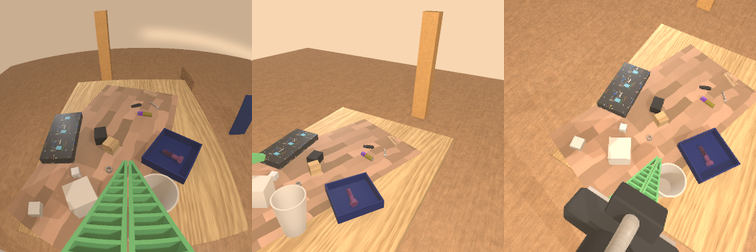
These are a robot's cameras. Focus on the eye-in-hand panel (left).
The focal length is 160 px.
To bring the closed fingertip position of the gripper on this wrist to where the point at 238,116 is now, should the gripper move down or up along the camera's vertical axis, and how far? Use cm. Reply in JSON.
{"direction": "up", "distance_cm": 14.6}

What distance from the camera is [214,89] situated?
237.1 centimetres

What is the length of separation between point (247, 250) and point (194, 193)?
3.834 feet

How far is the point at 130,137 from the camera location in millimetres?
466

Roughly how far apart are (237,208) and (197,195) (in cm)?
11.3

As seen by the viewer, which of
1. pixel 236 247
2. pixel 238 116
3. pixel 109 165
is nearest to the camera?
pixel 109 165

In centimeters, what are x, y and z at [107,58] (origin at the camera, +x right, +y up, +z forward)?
(-30.1, 108.2, 233.0)

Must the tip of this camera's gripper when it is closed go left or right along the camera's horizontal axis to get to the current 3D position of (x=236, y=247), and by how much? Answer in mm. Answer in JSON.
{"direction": "right", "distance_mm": 834}

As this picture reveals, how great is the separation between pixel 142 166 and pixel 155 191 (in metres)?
0.10

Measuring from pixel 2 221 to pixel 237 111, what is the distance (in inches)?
123.71

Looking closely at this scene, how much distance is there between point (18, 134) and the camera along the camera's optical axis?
1771 mm

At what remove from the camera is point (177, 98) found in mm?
610

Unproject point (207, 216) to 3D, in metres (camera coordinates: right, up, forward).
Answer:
(0.179, -0.201, 0.273)

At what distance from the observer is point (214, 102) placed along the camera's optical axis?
6.815 ft

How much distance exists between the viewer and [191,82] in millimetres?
2140

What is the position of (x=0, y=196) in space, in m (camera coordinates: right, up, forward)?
(-1.257, -0.705, 1.109)

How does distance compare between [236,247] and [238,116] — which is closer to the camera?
[236,247]

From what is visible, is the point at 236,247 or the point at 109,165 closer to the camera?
the point at 109,165

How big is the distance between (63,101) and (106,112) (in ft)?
6.42

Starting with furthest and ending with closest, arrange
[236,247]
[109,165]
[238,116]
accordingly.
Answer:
1. [238,116]
2. [236,247]
3. [109,165]

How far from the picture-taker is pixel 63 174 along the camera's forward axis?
376 millimetres

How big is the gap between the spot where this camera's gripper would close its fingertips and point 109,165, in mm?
243

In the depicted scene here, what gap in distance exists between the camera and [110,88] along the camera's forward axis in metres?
0.69

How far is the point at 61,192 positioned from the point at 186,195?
0.974 ft

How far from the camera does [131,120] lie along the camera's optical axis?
52.3 cm
